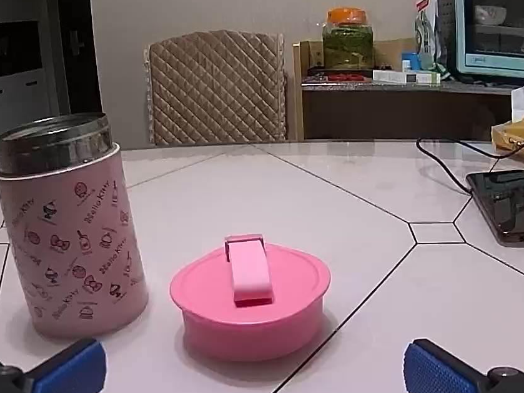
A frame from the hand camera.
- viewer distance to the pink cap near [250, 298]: 24.2 cm
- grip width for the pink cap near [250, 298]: 8.0 cm
